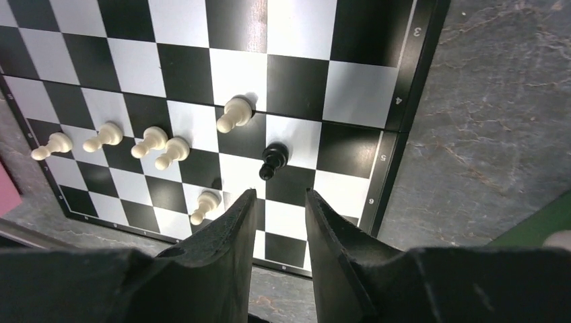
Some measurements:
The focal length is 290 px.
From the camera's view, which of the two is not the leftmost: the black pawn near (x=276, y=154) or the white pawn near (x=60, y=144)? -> The black pawn.
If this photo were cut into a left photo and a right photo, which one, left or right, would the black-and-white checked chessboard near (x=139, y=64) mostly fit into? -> Left.
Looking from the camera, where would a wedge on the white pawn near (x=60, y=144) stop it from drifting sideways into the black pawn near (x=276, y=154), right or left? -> Right.
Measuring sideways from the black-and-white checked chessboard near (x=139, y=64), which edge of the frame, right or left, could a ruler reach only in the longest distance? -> Right.
